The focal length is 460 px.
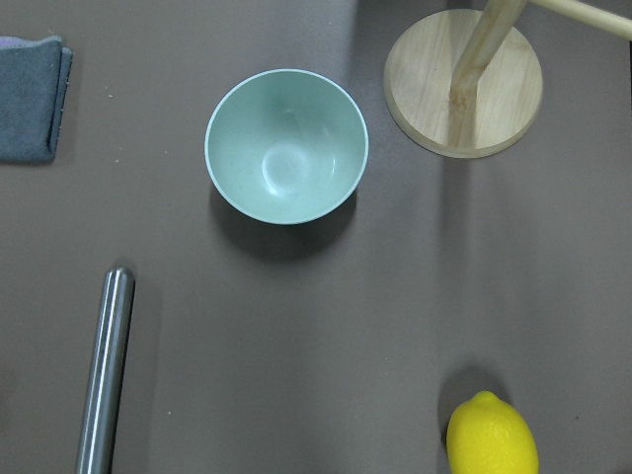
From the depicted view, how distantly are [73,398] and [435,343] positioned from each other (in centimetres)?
31.6

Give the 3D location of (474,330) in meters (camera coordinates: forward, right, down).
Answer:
(0.397, 0.137, 0.082)

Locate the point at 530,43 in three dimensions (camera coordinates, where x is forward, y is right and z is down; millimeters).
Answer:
(448, 210, -189)

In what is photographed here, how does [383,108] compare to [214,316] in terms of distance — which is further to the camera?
[383,108]

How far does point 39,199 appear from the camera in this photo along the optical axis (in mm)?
426

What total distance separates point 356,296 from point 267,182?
132 mm

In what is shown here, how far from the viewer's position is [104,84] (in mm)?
448

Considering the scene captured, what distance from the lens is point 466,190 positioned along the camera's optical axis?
0.42 meters

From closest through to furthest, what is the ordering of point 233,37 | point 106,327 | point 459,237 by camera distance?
point 106,327, point 459,237, point 233,37

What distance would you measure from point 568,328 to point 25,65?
0.56m

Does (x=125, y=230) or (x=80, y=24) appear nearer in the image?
(x=125, y=230)

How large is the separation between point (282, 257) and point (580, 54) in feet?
1.15

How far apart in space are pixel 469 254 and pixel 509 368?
103 mm

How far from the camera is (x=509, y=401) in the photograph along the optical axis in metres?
0.39

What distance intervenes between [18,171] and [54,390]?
8.14 inches

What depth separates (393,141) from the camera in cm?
43.2

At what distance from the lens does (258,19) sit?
0.46 meters

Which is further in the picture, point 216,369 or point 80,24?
point 80,24

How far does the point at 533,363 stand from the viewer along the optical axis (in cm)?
39.0

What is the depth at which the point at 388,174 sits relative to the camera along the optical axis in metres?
0.43

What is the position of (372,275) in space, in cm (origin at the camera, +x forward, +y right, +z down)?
(40.8, 5.0, 3.5)

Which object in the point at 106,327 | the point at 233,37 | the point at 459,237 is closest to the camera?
the point at 106,327

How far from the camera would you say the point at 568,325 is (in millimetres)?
396
